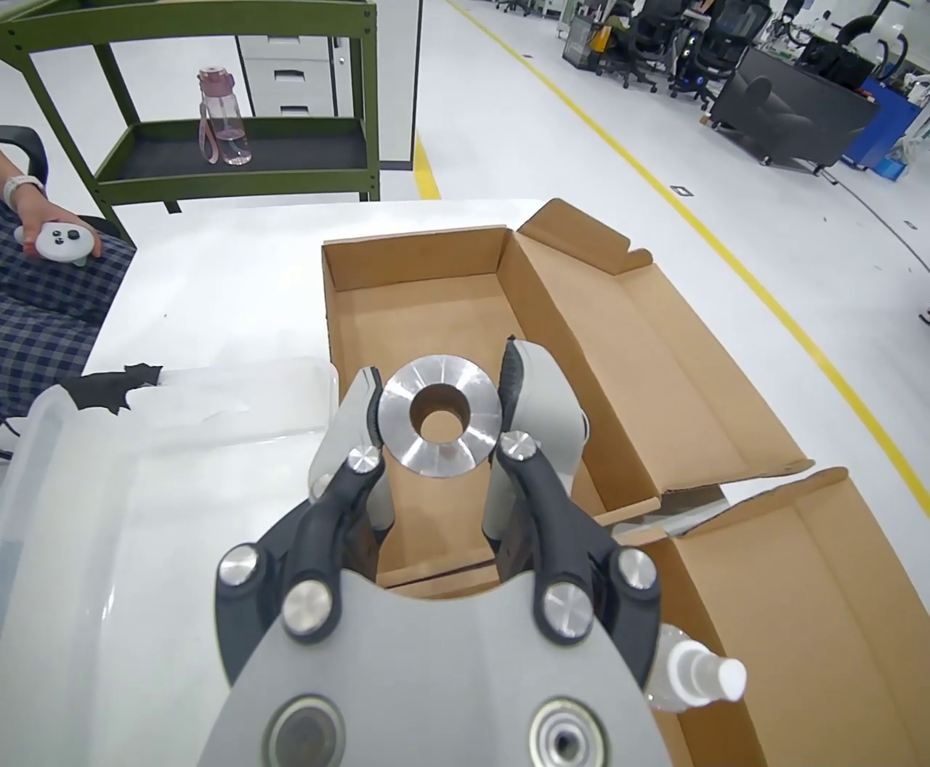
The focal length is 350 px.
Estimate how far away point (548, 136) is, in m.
2.275
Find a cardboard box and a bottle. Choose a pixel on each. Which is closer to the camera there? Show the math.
Cardboard box: pixel (673, 411), depth ≈ 32.5 cm
Bottle: pixel (224, 139), depth ≈ 87.2 cm
Comparison: 32.5 < 87.2
Closer: cardboard box
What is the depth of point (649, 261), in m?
0.500
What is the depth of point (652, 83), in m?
3.416
